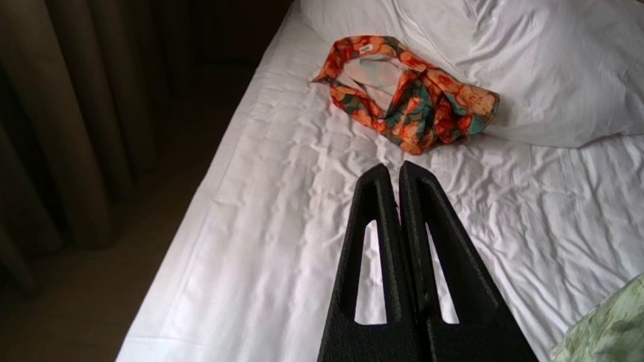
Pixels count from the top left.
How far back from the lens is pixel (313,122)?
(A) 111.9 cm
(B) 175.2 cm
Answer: A
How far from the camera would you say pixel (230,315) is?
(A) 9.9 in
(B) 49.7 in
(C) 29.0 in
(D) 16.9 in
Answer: C
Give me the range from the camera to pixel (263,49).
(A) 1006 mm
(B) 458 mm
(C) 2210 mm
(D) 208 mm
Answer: C
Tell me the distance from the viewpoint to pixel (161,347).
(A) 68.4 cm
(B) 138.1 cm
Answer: A
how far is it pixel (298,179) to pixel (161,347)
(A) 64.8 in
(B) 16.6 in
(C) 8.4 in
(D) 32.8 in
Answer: B
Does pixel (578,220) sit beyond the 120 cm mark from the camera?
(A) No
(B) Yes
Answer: A
